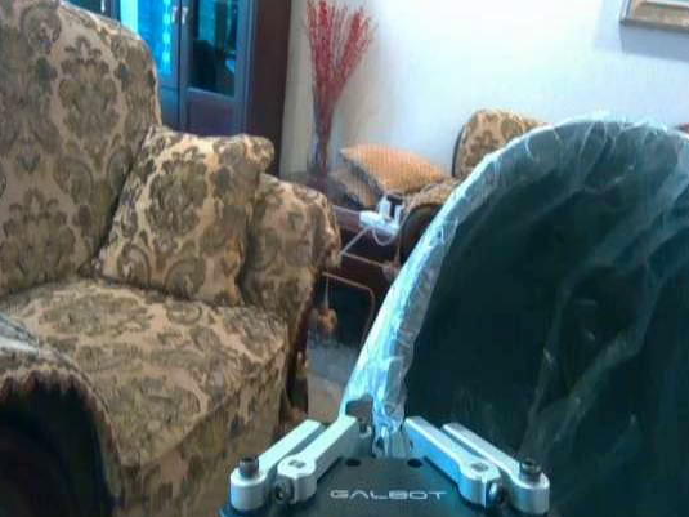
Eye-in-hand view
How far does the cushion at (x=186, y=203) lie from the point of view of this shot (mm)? About 1116 millimeters.
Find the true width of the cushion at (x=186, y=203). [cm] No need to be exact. 37 centimeters or so.
